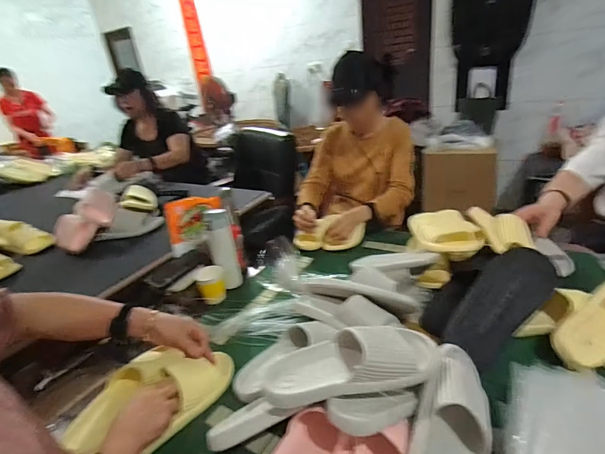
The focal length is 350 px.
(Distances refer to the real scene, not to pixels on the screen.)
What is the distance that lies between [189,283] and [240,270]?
14.3 centimetres

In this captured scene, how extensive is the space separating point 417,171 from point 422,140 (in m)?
0.211

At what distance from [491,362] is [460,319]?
0.267 ft

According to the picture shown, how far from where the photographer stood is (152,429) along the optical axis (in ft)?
1.776

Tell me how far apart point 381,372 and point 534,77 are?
6.828 ft

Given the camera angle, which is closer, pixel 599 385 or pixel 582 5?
pixel 599 385

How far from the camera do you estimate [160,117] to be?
1.843m

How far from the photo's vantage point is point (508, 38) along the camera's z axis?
1910mm

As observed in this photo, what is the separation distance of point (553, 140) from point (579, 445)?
1924 mm

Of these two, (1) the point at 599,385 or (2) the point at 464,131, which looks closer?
(1) the point at 599,385

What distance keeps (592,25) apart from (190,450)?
234.1cm

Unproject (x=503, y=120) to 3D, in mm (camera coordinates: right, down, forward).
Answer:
(1178, -621, 2066)

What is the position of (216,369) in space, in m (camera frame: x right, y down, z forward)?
(-0.164, 0.271, 0.670)

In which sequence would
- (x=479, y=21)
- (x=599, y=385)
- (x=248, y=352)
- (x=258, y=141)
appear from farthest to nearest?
(x=479, y=21), (x=258, y=141), (x=248, y=352), (x=599, y=385)

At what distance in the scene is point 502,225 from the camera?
756mm

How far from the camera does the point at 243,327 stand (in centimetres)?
81.9

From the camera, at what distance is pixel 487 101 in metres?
2.089

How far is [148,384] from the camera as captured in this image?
63.9 cm

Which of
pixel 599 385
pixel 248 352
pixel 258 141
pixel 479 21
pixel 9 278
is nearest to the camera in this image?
pixel 599 385

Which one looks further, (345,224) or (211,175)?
(211,175)

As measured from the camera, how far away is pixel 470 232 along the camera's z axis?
0.781 meters

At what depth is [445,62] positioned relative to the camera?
2116mm

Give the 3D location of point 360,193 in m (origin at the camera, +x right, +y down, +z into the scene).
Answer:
(0.215, -0.124, 1.307)
